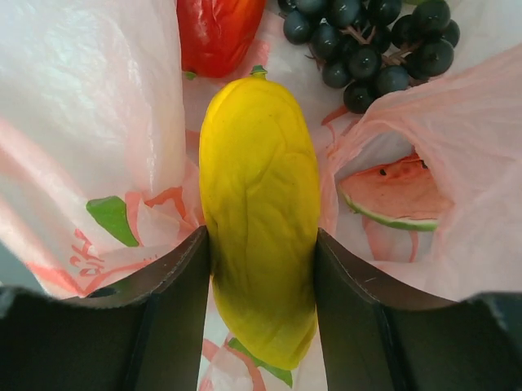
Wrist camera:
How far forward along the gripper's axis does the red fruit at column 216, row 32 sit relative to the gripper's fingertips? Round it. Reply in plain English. The fingertips would draw level with the red fruit at column 216, row 32 after a forward move of 9 centimetres.
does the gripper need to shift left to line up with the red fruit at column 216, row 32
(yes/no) Yes.
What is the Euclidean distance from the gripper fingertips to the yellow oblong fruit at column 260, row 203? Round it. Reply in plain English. The gap between the jaw tips and the yellow oblong fruit at column 260, row 203 is about 4 centimetres.
